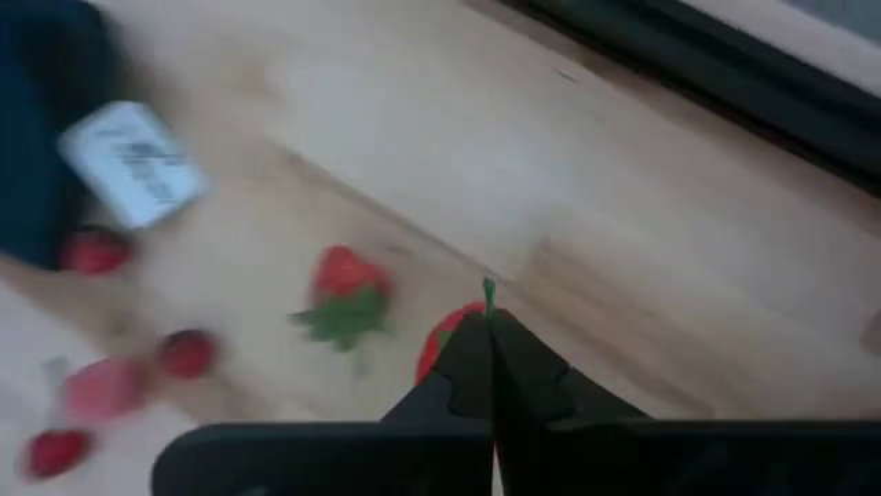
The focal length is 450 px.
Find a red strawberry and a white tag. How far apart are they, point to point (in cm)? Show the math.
Red strawberry: pixel (187, 346), depth: about 18.8 cm
White tag: pixel (120, 150), depth: about 19.3 cm
Difference across the image: about 9.0 cm
Depth difference = 19.3 - 18.8 = 0.5 cm
Straight-line distance = sqrt(difference across the image^2 + depth difference^2) = sqrt(9.0^2 + 0.5^2) = 9.0 cm
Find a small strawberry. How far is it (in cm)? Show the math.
Pixel: (97, 250)
Edges: (97, 226), (97, 274)
Size in pixels = 274 - 226 = 48 px
Real size: about 2.1 cm
Depth = focal length * real size / size in pixels = 450 * 2.1 / 48 = 19.7 cm
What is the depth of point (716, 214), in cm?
16.6
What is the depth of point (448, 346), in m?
0.084
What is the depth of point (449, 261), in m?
0.183
